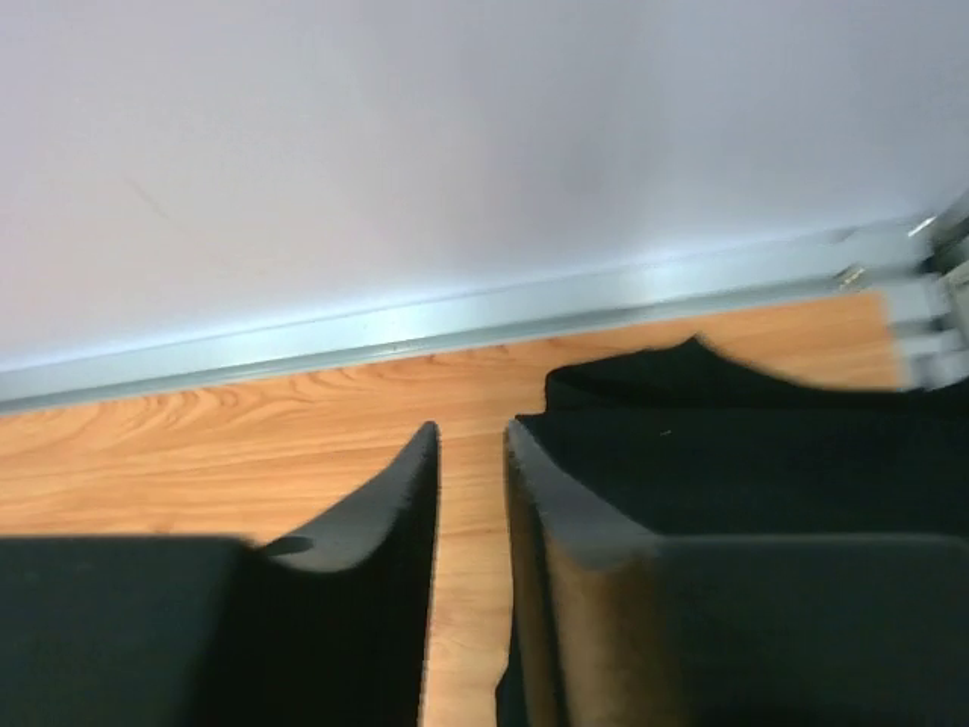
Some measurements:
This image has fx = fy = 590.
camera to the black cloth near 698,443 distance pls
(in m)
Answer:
0.267 m.
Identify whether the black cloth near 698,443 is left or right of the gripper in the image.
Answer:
Right.
